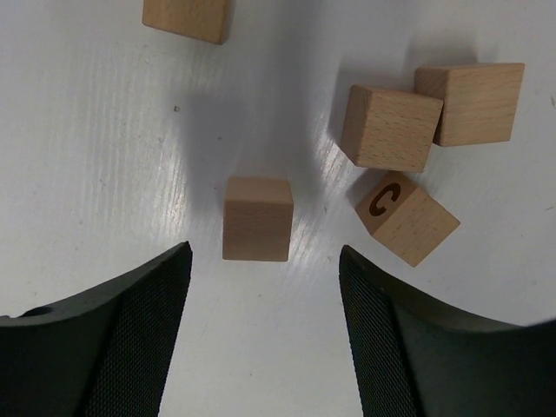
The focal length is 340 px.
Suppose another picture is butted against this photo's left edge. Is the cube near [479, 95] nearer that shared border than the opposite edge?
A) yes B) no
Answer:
B
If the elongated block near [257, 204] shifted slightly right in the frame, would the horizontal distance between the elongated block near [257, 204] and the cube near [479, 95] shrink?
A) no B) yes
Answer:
B
